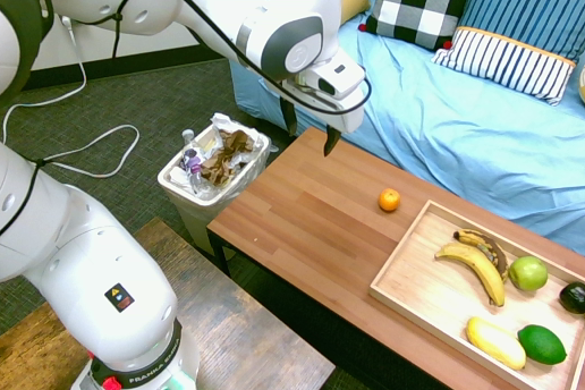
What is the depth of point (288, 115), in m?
0.863
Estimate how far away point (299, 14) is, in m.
0.600
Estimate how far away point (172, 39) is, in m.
0.420
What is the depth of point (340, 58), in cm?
72.4
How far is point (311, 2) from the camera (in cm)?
60.6
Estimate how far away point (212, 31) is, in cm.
62.7
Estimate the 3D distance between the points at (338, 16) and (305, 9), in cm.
7.0
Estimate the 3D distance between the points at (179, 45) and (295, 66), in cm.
19.7
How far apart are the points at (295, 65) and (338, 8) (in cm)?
11.4
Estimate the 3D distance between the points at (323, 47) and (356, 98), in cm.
12.1
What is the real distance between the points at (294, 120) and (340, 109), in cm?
15.7
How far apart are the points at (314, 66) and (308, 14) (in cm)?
7.1
